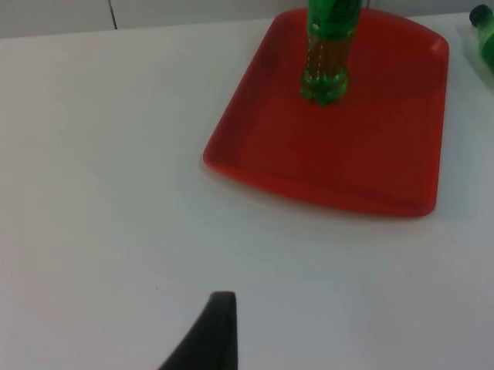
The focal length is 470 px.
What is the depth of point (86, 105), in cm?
60.9
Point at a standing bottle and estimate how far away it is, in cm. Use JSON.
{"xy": [328, 54], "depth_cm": 55.3}
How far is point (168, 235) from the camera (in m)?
0.481
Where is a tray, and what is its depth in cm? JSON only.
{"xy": [370, 153], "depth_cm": 55.2}
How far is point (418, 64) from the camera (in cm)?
66.2
